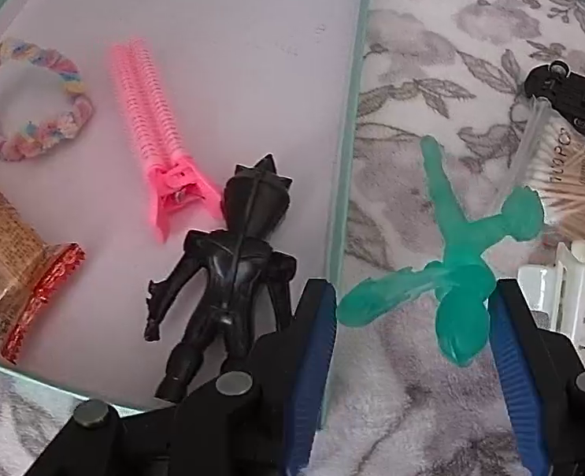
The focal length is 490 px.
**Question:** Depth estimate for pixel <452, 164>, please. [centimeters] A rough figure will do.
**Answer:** 24 cm from the camera.

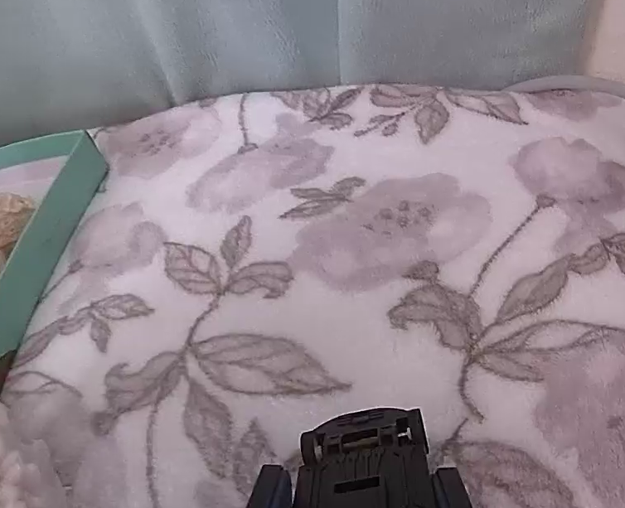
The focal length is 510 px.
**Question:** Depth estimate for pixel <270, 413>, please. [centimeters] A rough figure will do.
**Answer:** 17 cm from the camera.

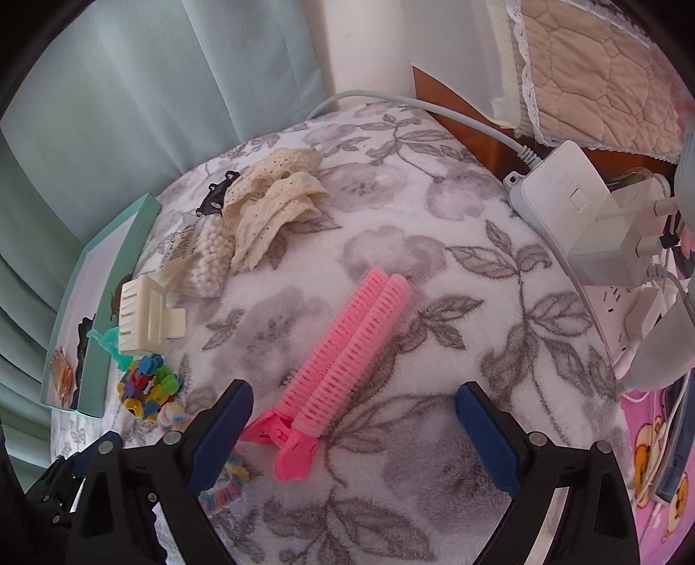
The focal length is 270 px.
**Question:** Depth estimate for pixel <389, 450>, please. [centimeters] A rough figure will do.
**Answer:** 11 cm from the camera.

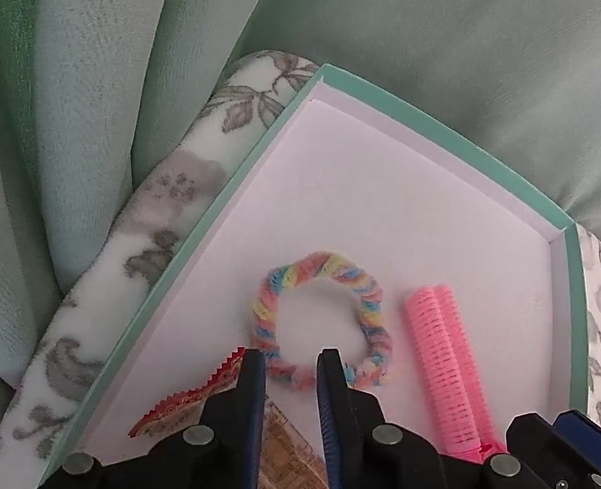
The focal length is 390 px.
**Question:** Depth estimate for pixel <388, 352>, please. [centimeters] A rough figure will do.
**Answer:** 17 cm from the camera.

